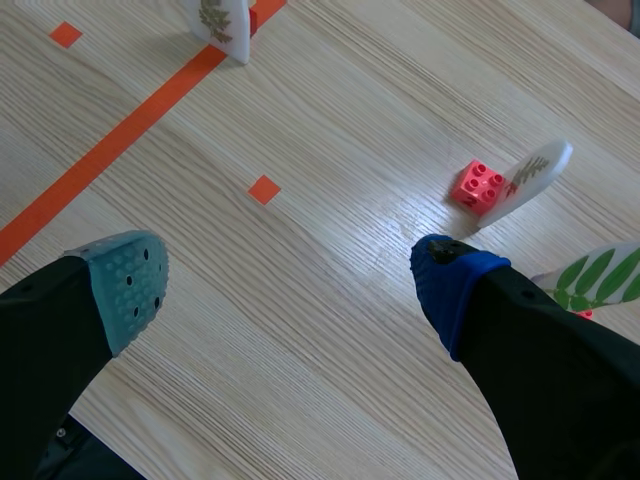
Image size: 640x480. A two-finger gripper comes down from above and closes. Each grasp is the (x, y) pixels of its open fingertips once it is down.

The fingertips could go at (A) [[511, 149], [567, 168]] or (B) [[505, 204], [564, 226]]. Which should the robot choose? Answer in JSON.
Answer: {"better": "A", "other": "misses"}

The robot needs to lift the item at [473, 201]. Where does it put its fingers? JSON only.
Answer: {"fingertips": [[510, 156], [564, 182]]}

